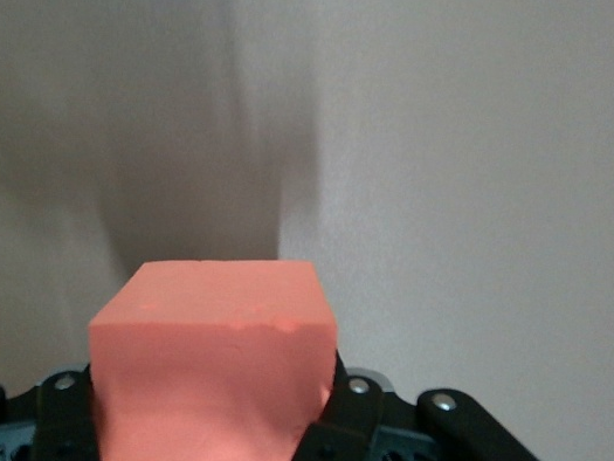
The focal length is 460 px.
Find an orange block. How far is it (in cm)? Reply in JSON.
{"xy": [214, 352], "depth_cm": 11.1}
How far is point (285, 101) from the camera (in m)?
0.190
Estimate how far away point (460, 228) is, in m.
0.206
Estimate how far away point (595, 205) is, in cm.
20.7
